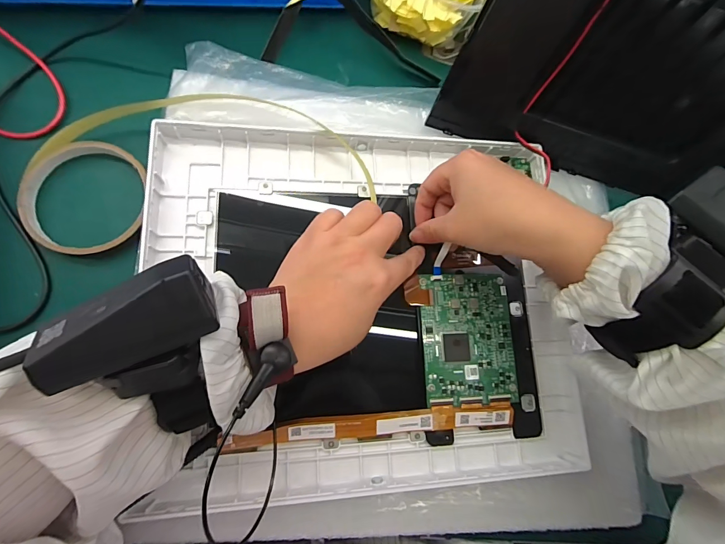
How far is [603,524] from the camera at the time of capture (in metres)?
0.266

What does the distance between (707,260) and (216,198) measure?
300 mm

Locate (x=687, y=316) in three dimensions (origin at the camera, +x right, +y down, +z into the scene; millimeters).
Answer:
(156, 22, 172)

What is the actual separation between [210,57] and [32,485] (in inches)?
11.53

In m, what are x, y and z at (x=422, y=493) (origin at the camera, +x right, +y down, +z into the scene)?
(0.042, 0.153, 0.246)

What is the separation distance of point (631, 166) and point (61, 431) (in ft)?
1.379

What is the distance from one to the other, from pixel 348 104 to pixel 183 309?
0.210 meters

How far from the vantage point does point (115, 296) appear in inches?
5.81

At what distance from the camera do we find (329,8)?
30.8 cm

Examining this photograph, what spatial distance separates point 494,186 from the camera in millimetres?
204

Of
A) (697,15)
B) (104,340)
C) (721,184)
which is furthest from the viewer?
(697,15)

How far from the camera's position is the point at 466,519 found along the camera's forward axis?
24.7cm

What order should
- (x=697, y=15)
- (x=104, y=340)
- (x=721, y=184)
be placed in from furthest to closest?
(x=697, y=15) → (x=721, y=184) → (x=104, y=340)

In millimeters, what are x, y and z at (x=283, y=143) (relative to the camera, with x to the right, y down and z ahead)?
(-61, -100, 277)

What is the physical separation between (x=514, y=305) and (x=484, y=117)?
15.2 centimetres

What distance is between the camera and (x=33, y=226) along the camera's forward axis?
24.5 cm

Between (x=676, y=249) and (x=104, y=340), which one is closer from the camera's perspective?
(x=104, y=340)

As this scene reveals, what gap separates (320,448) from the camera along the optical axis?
0.236 m

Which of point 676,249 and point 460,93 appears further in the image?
point 460,93

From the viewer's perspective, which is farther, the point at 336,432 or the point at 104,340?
the point at 336,432

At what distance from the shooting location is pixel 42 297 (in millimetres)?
241

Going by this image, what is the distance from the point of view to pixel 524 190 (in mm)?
197

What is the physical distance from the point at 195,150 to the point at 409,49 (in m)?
0.219
